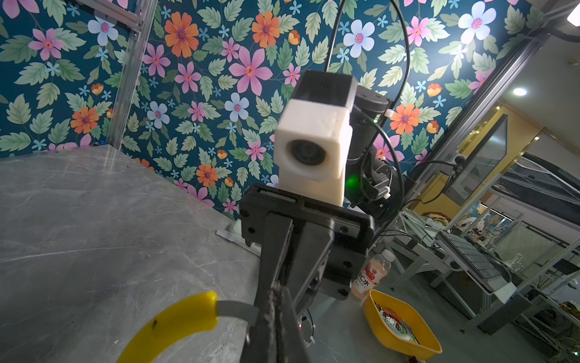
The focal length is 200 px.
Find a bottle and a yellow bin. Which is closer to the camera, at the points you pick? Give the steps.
Bottle: at (377, 267), depth ≈ 71.3 cm
Yellow bin: at (423, 351), depth ≈ 61.8 cm
Comparison: 61.8 < 71.3
Closer: yellow bin
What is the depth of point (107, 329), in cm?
33.9
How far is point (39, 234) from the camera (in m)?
0.397
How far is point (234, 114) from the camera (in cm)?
71.3
